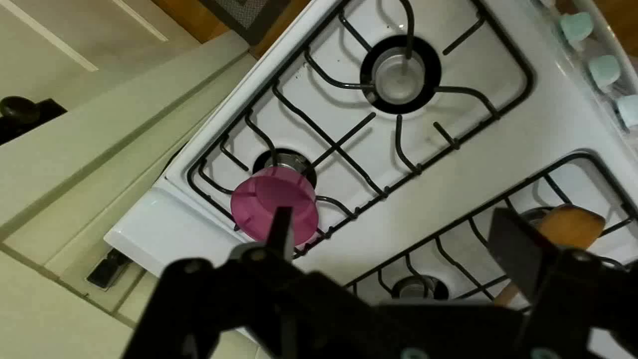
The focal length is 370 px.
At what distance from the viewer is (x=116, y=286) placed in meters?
0.523

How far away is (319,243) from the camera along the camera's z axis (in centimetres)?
59.6

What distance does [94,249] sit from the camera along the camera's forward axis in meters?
0.535

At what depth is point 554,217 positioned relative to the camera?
18.24 inches

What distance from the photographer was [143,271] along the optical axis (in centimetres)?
56.2

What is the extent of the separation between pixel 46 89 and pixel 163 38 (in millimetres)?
480

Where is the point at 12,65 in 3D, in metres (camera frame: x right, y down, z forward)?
(-0.602, -0.226, 0.713)

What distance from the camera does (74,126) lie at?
62.1 centimetres

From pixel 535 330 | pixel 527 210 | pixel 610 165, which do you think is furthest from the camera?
pixel 527 210

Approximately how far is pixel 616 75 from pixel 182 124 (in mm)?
781

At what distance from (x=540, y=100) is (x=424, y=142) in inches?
5.35

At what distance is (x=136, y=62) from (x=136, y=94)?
0.252 m

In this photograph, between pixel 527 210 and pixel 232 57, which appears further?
pixel 232 57

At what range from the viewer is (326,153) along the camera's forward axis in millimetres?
496

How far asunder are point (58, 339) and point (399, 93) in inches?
19.45

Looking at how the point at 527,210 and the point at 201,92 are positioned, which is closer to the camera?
the point at 527,210

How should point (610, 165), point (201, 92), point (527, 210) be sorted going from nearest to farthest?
point (610, 165) < point (527, 210) < point (201, 92)

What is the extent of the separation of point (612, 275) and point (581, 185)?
1.411 ft

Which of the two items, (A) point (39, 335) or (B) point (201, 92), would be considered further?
(B) point (201, 92)

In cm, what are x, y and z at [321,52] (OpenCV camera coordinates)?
(0.0, -15.3, 43.4)

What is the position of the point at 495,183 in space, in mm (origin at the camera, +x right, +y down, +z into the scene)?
(231, 3, 488)

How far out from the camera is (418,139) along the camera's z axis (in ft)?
1.543

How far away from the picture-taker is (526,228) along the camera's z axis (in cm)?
13.5
